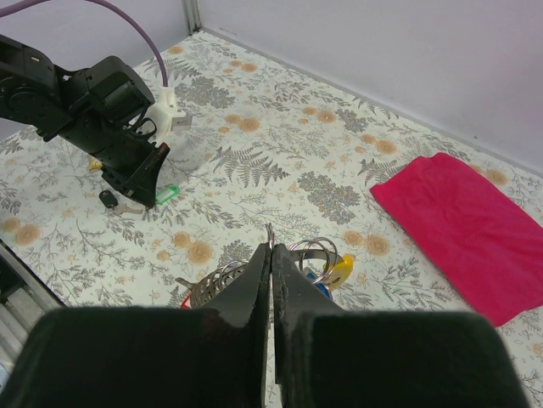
Query: What's the depth of the surface at (243, 247) in this frame?
Result: approximately 53.7 centimetres
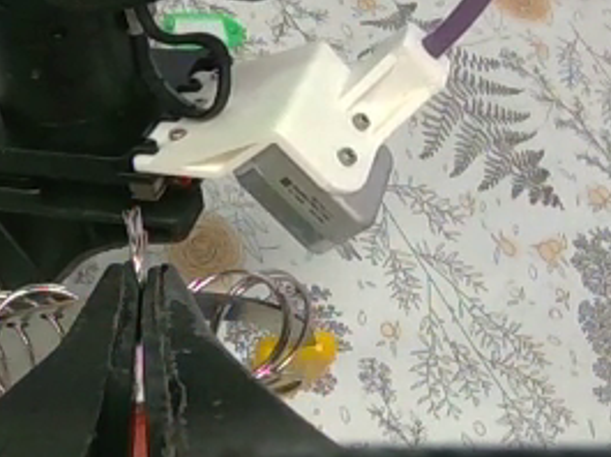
Query: What's the depth of the surface at (575, 111) in this frame?
Result: approximately 59.2 centimetres
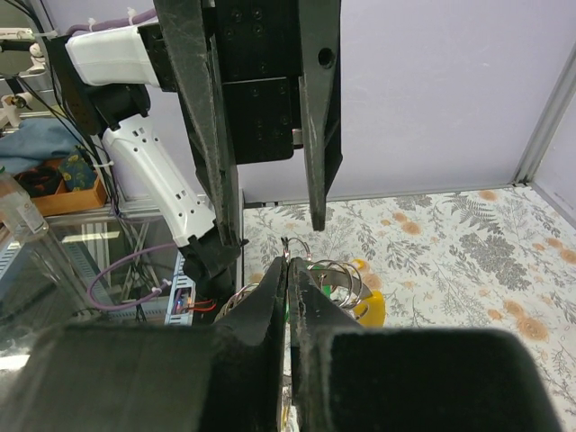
Query: What's the depth of the surface at (201, 72) in this frame?
Result: approximately 15.7 centimetres
